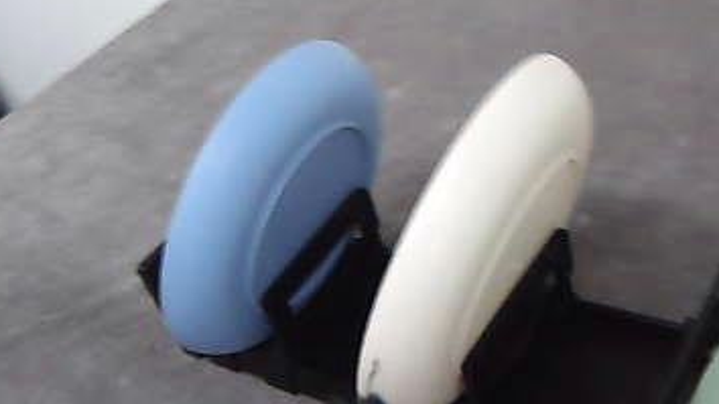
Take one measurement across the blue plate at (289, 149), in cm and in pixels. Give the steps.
Actual span ≈ 18.5 cm
Edge pixels: (173, 334), (357, 58)
Apparent span = √((357 - 173)² + (334 - 58)²) = 332 px
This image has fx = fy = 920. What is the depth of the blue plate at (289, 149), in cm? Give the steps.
Depth = focal length × actual span / apparent span = 920 × 18.5 / 332 = 51.3 cm
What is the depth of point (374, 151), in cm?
57.2
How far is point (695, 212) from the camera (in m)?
0.581
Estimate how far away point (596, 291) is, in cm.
55.4
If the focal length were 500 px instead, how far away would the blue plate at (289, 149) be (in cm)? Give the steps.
Depth = focal length × actual span / apparent span = 500 × 18.5 / 332 = 27.9 cm
